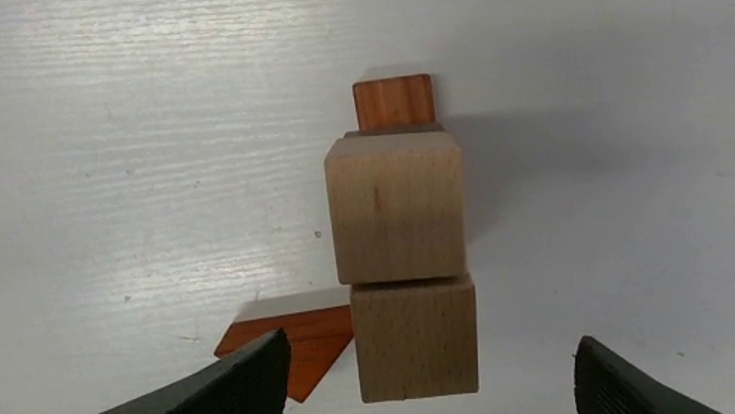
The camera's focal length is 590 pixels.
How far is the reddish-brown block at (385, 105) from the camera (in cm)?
21.9
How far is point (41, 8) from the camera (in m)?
0.21
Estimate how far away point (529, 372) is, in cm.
28.3
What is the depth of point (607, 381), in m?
0.12
